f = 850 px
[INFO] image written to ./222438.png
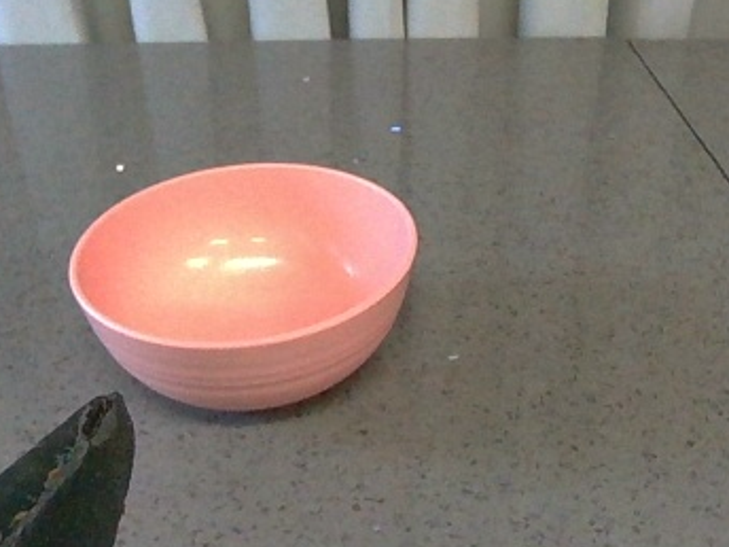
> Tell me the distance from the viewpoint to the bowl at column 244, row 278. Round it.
Approx. 0.39 m
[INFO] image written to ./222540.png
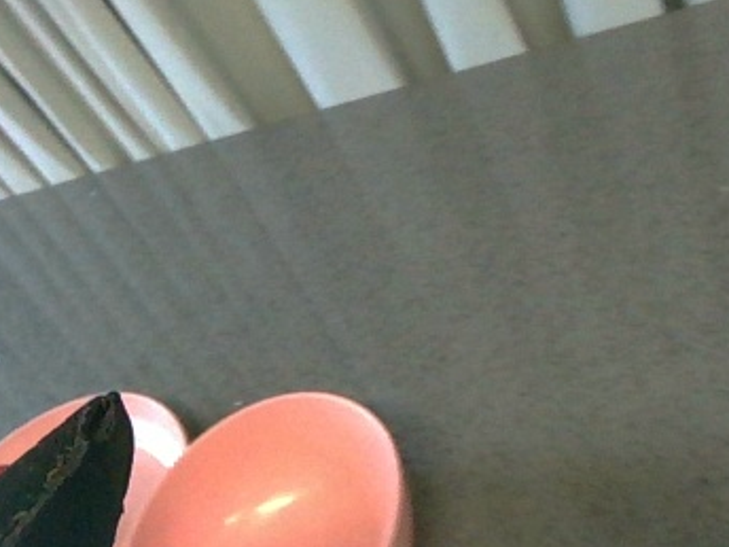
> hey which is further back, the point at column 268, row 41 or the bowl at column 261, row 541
The point at column 268, row 41
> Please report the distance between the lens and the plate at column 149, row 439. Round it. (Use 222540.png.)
Approx. 0.50 m
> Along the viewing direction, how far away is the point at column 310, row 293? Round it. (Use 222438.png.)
Approx. 0.38 m
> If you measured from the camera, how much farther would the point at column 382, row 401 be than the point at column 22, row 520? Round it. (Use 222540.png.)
Approx. 0.38 m
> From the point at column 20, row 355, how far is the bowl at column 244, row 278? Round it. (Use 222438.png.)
Approx. 0.10 m
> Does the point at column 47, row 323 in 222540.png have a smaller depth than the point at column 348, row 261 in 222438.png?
No
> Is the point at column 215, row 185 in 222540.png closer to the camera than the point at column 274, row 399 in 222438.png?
No
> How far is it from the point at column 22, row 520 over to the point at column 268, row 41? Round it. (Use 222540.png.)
Approx. 0.69 m
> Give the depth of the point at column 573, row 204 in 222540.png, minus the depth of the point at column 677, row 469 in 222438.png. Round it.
0.20 m
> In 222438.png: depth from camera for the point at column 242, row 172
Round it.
Approx. 0.39 m
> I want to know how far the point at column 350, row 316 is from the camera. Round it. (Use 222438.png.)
Approx. 0.29 m
